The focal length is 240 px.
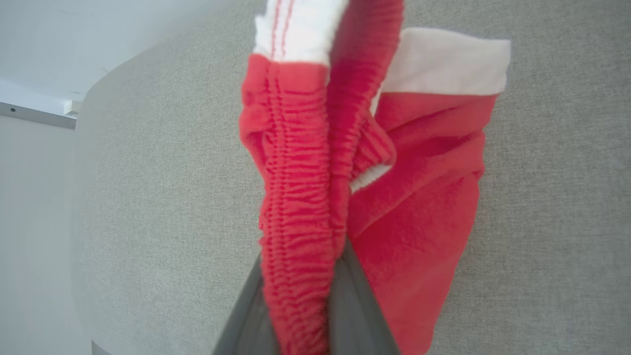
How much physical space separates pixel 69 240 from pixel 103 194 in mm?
79

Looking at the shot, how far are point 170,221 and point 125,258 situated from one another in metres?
0.067

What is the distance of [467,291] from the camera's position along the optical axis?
0.133 meters

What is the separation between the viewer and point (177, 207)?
196mm

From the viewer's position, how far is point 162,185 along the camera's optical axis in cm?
20.3

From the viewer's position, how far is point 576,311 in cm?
11.8

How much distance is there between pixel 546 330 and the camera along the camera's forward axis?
0.401 feet

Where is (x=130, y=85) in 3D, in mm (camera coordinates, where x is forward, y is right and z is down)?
(236, -190, -113)

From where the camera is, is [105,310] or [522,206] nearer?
[522,206]

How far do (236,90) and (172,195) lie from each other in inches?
3.99

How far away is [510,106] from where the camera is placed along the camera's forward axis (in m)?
0.131

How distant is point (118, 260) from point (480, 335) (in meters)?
0.291

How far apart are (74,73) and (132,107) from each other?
17.0 cm

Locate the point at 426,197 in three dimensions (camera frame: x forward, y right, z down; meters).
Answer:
(0.134, 0.061, 0.000)

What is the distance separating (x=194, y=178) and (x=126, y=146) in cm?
9.5

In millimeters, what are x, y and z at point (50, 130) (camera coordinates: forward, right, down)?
(284, -338, -84)

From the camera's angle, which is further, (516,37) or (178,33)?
(178,33)

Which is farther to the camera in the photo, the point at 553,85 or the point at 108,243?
the point at 108,243

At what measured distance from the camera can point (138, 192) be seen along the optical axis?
8.37 inches

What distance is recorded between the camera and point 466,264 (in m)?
0.134

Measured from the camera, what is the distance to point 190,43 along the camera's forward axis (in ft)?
0.714
